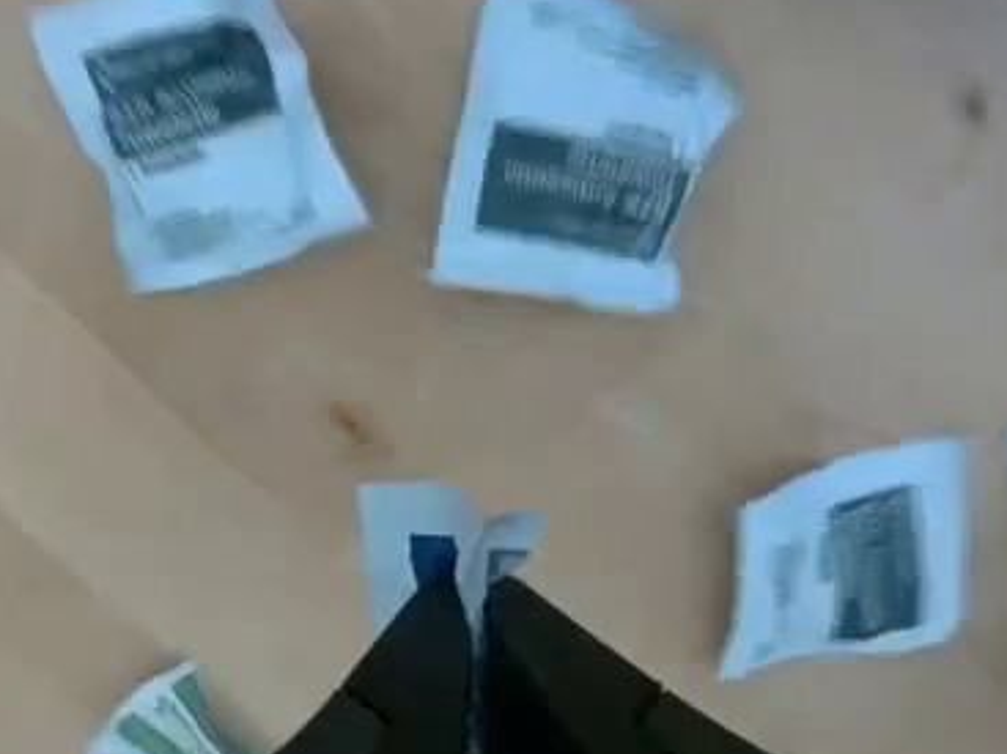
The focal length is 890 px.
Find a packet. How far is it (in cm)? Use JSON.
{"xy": [168, 47], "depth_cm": 15.6}
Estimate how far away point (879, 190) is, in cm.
16.5
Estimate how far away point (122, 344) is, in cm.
18.3
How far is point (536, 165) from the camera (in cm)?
16.3
